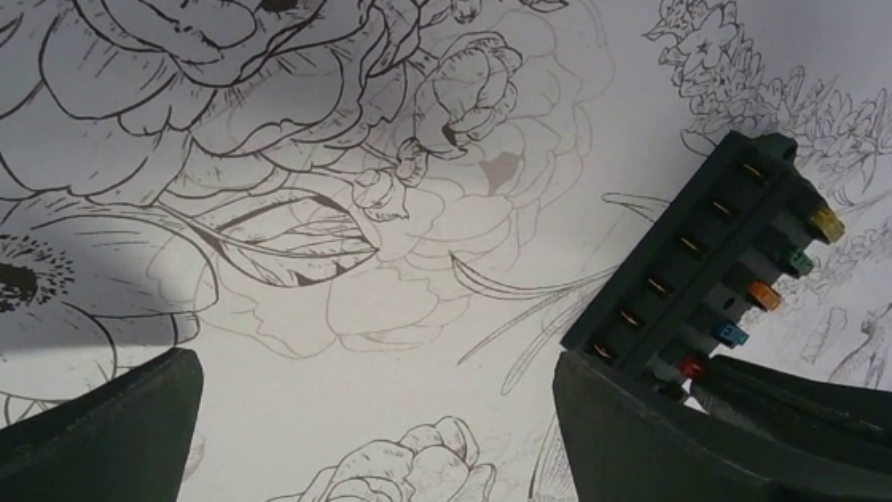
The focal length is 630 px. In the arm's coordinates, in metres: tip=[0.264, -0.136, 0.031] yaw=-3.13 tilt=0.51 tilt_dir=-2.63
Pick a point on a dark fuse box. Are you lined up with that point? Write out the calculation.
Dark fuse box: at (738, 230)
Going straight down, the gripper lands at: (315, 299)
Offset right in the picture ≈ 0.141 m
Offset up in the picture ≈ -0.004 m
Picture right, in the arm's axes = (cos(yaw), sin(yaw)) = (cos(-3.13), sin(-3.13)) = (-1.000, -0.012)
Picture up, in the arm's axes = (-sin(yaw), cos(yaw)) = (0.012, -1.000)
Move = offset right · picture right + offset up · picture up = 0.141 · (-1.000, -0.012) + (-0.004) · (0.012, -1.000) = (-0.141, 0.002) m
Target = tip + move = (0.264, -0.136) + (-0.141, 0.002) = (0.123, -0.134) m
Length of the move = √((-0.141)² + 0.002²) = 0.141 m
Lined up (within 0.02 m)? 0.141 ≥ 0.02, so no
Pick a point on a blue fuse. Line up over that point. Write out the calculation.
Blue fuse: at (727, 332)
Going straight down, the gripper lands at: (315, 299)
Offset right in the picture ≈ 0.133 m
Offset up in the picture ≈ -0.035 m
Picture right, in the arm's axes = (cos(yaw), sin(yaw)) = (cos(-3.13), sin(-3.13)) = (-1.000, -0.012)
Picture up, in the arm's axes = (-sin(yaw), cos(yaw)) = (0.012, -1.000)
Move = offset right · picture right + offset up · picture up = 0.133 · (-1.000, -0.012) + (-0.035) · (0.012, -1.000) = (-0.133, 0.033) m
Target = tip + move = (0.264, -0.136) + (-0.133, 0.033) = (0.131, -0.103) m
Length of the move = √((-0.133)² + 0.033²) = 0.137 m
Lined up before moving (within 0.02 m)? 0.137 ≥ 0.02, so no
